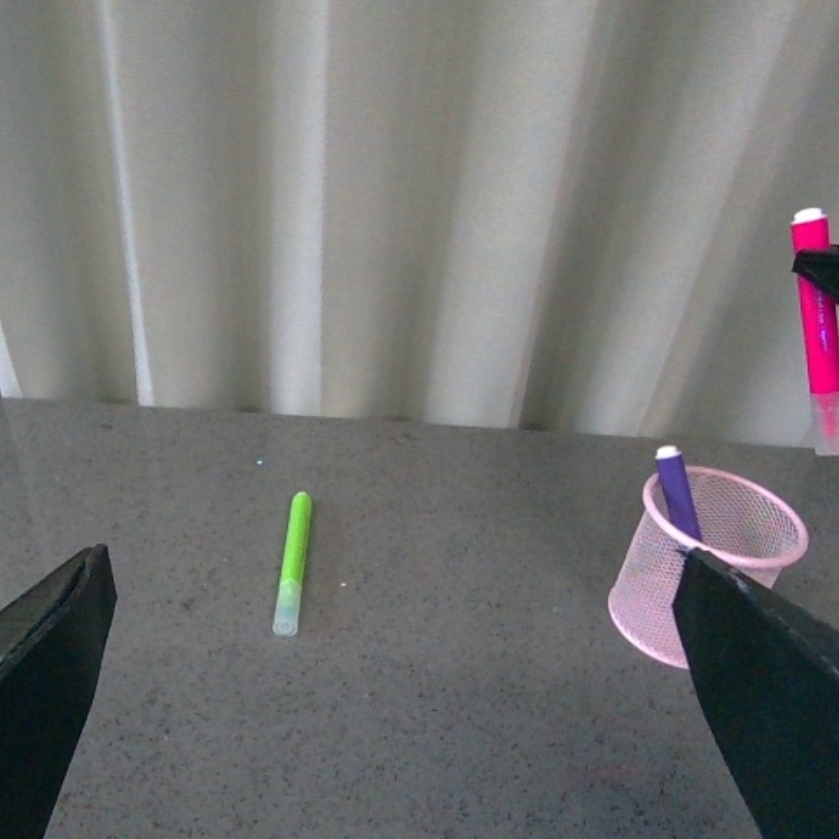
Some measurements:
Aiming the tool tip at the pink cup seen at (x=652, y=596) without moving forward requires 194 mm right and 233 mm down.
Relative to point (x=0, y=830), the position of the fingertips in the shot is higher.
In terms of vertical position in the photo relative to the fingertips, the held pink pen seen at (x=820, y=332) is further up.
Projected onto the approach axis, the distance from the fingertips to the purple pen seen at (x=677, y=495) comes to 272 mm.
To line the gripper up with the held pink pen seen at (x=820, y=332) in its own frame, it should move 207 mm right and 44 mm down.
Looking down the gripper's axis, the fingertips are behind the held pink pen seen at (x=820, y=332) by 204 mm.
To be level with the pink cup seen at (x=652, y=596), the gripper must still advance 241 mm.
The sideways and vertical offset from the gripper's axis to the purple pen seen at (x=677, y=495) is 209 mm right and 179 mm down.
